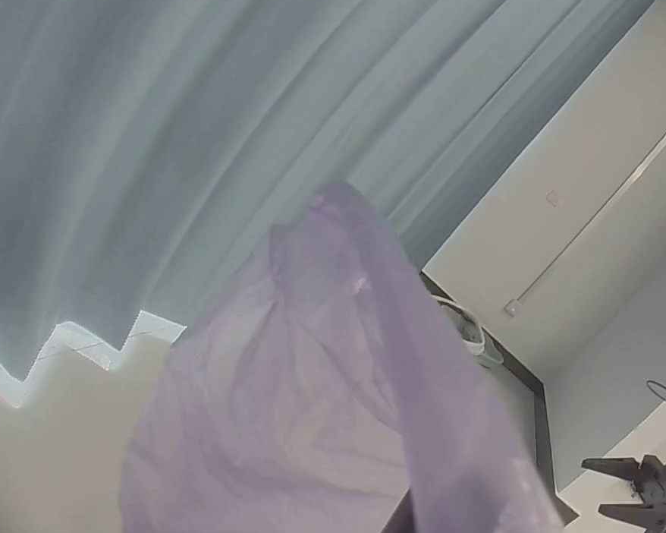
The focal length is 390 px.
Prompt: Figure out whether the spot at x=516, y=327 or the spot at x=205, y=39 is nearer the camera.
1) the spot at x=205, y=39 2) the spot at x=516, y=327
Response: 1)

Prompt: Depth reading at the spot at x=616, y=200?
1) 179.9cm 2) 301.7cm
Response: 1)

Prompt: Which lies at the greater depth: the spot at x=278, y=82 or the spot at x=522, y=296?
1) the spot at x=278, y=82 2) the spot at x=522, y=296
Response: 2)

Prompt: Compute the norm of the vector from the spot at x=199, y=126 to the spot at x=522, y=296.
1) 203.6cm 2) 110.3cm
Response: 1)

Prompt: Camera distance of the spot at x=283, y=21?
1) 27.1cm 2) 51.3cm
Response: 2)

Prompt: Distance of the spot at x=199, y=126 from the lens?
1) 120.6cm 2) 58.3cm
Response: 2)

